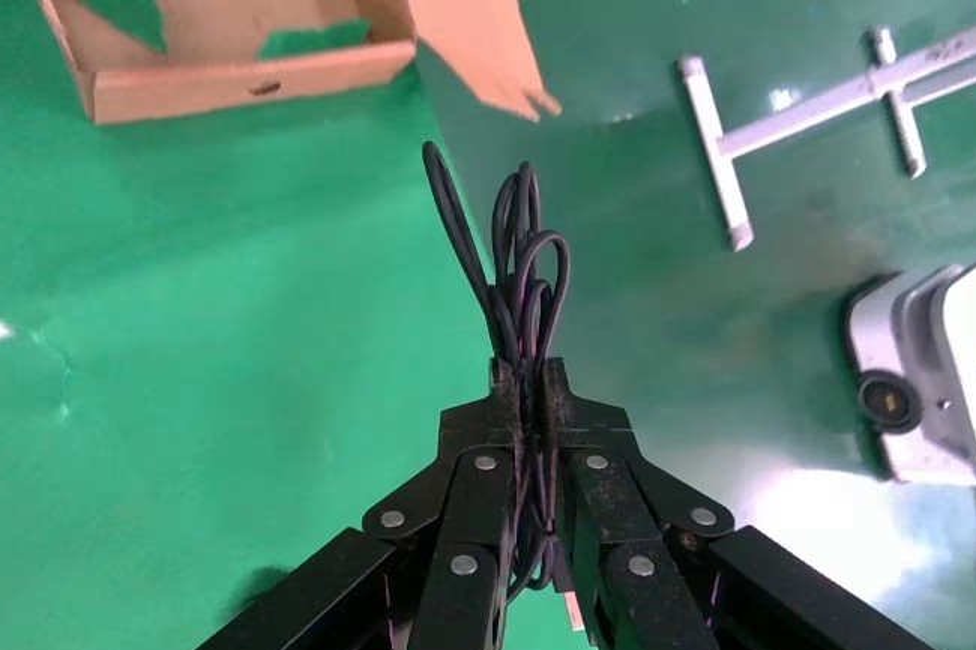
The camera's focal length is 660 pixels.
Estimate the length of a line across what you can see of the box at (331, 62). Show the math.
True size ~ 30.2 cm
Opposite edges: (66, 62), (536, 62)
Size in the image = 536 - 66 = 470 px
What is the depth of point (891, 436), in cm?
64.4
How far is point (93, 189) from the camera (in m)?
0.336
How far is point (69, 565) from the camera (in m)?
0.321
